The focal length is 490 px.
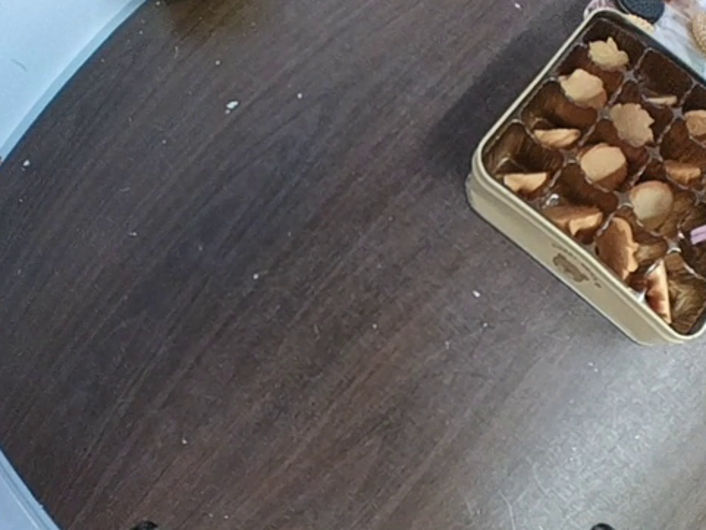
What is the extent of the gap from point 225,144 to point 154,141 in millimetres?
65

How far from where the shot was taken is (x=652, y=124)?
11.55 inches

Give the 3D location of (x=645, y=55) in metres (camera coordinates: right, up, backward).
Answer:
(0.212, 0.159, -0.299)

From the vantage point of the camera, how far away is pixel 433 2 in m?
0.375

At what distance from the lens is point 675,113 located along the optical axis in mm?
280

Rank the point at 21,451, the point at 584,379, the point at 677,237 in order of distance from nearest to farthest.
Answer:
the point at 677,237 < the point at 584,379 < the point at 21,451

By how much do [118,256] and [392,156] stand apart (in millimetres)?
224

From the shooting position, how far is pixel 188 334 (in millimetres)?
341

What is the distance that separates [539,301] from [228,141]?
258 millimetres

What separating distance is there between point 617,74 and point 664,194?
3.66 inches

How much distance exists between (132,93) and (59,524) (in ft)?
1.228

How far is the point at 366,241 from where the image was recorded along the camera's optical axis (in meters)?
0.339

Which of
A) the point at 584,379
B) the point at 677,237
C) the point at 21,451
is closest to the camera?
the point at 677,237

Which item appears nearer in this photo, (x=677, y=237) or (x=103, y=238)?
(x=677, y=237)

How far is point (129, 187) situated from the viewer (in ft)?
1.218

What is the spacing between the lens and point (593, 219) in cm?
28.5

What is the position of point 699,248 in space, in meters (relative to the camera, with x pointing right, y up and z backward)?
(0.229, 0.015, -0.273)

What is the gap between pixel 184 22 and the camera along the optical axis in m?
0.401

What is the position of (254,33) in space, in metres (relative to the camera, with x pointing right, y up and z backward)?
(-0.084, 0.199, -0.388)

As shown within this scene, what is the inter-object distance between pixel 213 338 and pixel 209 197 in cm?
10.5

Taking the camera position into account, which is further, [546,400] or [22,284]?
[22,284]

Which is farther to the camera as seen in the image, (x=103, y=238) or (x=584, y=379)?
(x=103, y=238)

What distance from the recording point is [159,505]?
0.317 meters
